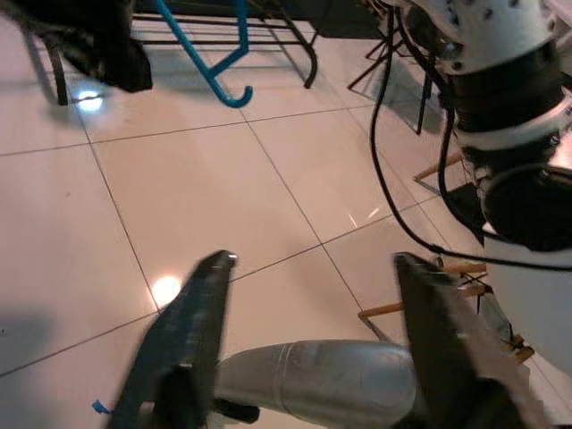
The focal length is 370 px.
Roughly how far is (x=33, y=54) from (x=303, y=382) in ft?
4.016

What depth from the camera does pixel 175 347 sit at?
69 mm

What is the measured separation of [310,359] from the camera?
16.82 inches

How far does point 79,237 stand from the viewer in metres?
0.854

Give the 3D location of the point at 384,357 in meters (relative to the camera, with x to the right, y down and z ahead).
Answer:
(0.098, 0.146, 0.369)

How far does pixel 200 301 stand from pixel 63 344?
843 millimetres

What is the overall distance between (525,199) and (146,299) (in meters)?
0.809

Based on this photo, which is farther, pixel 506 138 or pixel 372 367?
pixel 372 367

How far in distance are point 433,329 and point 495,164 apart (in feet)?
0.635

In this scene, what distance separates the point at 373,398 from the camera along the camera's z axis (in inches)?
13.86

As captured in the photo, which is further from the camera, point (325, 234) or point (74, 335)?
point (325, 234)

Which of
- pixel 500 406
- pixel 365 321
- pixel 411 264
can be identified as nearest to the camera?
pixel 500 406

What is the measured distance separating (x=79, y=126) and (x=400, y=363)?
1.028 metres

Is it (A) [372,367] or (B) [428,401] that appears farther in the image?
(A) [372,367]

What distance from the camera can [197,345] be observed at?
0.071 m

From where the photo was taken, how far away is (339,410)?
1.255ft

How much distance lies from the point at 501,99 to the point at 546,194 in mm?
64

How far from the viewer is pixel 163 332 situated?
0.074m

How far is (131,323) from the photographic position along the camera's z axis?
813mm

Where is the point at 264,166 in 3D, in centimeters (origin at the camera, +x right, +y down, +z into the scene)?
(-8.0, -15.6, 123.1)

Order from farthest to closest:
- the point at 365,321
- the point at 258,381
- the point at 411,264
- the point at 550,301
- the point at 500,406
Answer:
the point at 365,321 > the point at 258,381 > the point at 550,301 > the point at 411,264 > the point at 500,406

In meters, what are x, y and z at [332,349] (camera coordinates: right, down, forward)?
(0.051, 0.155, 0.415)

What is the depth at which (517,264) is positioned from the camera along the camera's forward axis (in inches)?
10.50
